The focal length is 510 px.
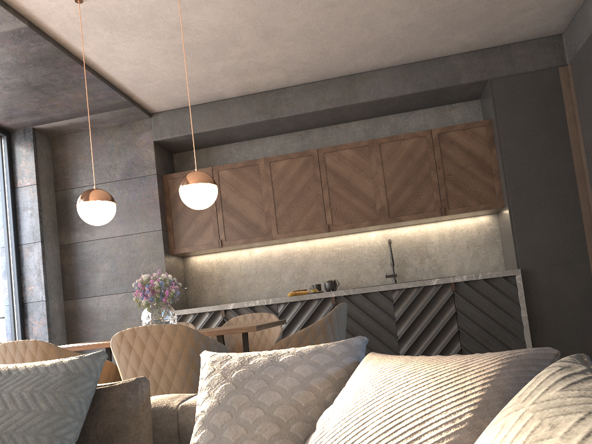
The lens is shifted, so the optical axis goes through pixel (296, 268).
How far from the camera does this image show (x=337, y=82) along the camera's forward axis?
16.6 feet

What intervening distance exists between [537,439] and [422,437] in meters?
0.70

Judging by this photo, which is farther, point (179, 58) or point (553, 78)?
point (553, 78)

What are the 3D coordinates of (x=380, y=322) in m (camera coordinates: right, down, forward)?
(0.78, 0.50, 4.76)

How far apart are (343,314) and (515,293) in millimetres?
2415

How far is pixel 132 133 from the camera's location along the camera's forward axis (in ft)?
17.8

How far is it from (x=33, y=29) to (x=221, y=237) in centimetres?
245

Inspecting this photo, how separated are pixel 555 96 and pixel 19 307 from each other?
553 cm

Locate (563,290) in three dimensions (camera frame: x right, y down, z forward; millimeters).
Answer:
(2382, 193, 4547)

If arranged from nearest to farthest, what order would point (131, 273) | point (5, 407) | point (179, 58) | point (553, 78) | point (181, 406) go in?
point (5, 407), point (181, 406), point (179, 58), point (553, 78), point (131, 273)

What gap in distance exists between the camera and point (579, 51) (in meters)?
4.35

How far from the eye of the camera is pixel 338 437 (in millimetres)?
1075

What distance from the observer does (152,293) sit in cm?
308

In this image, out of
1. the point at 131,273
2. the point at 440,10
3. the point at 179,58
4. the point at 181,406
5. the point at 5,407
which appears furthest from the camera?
the point at 131,273

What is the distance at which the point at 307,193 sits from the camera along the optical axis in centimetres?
519

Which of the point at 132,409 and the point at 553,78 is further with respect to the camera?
the point at 553,78

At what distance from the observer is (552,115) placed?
4.65 meters

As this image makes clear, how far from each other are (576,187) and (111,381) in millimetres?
4180

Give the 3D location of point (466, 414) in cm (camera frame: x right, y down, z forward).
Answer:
(31, 26, 93)

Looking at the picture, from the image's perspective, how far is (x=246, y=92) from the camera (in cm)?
516

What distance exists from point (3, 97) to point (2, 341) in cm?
227

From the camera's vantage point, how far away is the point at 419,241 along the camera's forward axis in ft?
17.4

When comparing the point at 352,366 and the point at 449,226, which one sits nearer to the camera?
the point at 352,366
